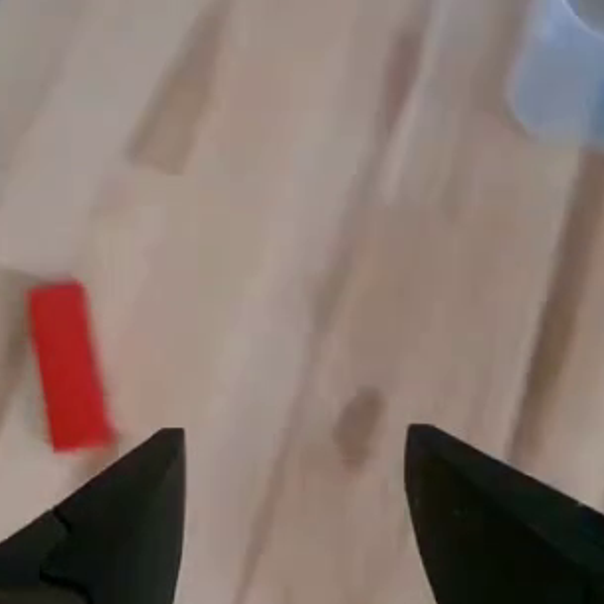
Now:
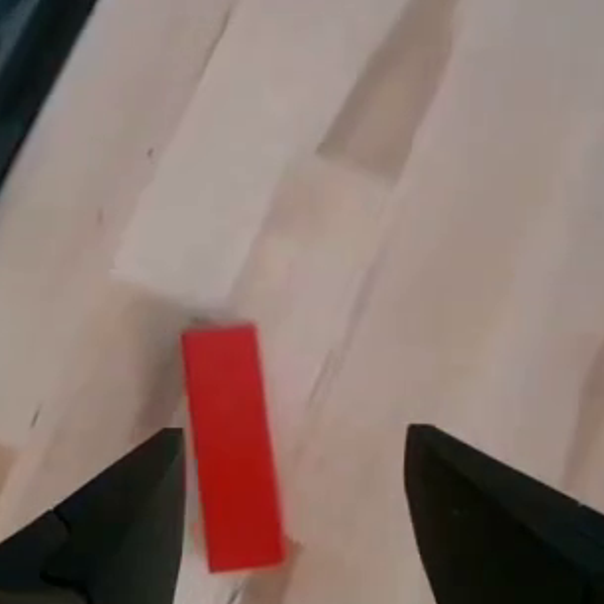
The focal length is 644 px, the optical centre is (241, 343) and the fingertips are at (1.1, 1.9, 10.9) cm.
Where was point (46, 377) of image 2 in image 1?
out of view
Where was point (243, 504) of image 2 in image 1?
[75, 405]
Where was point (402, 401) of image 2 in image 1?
[188, 326]
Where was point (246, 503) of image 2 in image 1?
[78, 405]
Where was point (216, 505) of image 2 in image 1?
[57, 407]
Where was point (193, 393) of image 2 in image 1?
[38, 334]
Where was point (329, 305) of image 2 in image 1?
[136, 265]
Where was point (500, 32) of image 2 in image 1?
[251, 61]
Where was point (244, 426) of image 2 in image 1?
[74, 352]
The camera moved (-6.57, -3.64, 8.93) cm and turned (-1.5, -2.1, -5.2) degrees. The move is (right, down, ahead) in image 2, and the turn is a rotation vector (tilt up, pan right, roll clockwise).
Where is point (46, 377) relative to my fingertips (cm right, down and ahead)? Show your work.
Match in image 1: out of view, so can't triangulate
Depth ≈ 22.3 cm
Right of the camera = (x - centre x) · depth / focal length = (46 - 241) · 22.3 / 644 = -6.8 cm
Down from the camera = (y - centre y) · depth / focal length = (377 - 343) · 22.3 / 644 = 1.2 cm
Offset = (right, down, depth) - fingertips = (-6.8, 1.2, 22.3) - (1.1, 1.9, 10.9) = (-7.9, -0.7, 11.4) cm
Between the fingers? no
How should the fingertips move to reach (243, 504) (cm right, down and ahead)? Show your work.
Match in image 1: (75, 405)
Lens distortion: small
Corrected for the turn = (75, 405) rotated by (1.5, 2.1, 5.2) degrees = (96, 374)
Disparity in x = 96 - 243 = -147 px
Pixels from centre = 96 - 241 = -145 px
Depth = (focal length · move right - pixels from centre · move ahead) / disparity = (644 · (-6.57) - (-145) · 8.93) / (-147) = (-4231.08 - (-1294.85)) / (-147) = -2936.23 / (-147) = 20.0 cm
Right of the camera = (x - centre x) · depth / focal length = (243 - 241) · 20.0 / 644 = 0.1 cm
Down from the camera = (y - centre y) · depth / focal length = (504 - 343) · 20.0 / 644 = 5.0 cm
Offset = (right, down, depth) - fingertips = (0.1, 5.0, 20.0) - (1.1, 1.9, 10.9) = (-1.0, 3.1, 9.1) cm
Between the fingers? no
